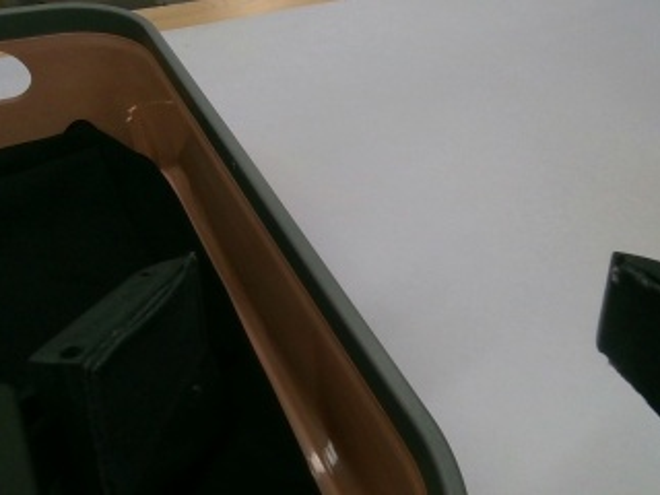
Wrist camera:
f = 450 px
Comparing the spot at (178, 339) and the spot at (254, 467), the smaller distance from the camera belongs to the spot at (178, 339).
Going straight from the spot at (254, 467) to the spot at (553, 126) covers 30.3 cm.
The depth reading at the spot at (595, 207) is 27.1 cm.
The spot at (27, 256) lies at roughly 19.5 cm from the camera.
